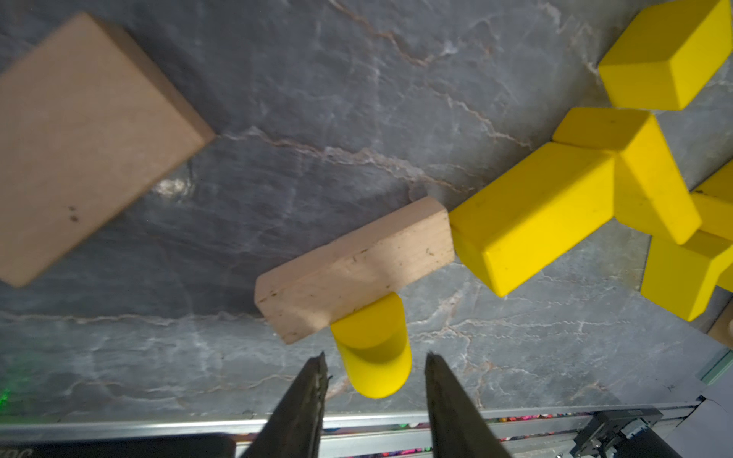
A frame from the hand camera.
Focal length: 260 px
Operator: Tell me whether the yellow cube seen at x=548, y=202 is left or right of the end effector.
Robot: right
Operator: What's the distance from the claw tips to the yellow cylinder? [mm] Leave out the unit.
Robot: 13
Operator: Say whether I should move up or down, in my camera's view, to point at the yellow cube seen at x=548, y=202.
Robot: up
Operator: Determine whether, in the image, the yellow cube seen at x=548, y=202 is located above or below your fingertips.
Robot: above
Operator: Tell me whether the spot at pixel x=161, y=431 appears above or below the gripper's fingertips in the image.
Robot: below
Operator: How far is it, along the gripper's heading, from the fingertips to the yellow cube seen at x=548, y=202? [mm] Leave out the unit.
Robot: 24
